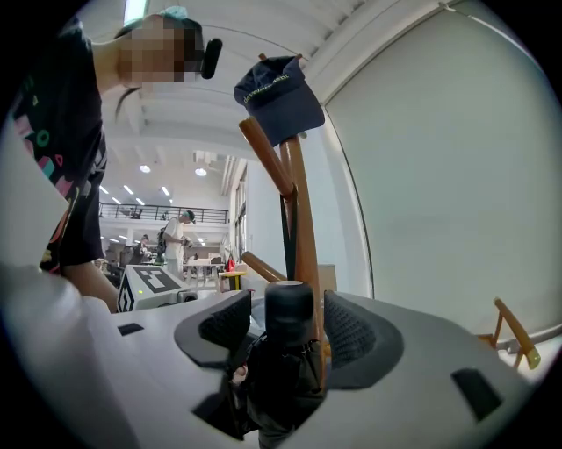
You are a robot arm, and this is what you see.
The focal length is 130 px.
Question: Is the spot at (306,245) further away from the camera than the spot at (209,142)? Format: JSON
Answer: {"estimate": false}

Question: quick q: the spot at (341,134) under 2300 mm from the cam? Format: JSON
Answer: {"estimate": true}

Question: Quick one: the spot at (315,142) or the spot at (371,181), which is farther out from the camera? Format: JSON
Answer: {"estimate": "spot at (315,142)"}

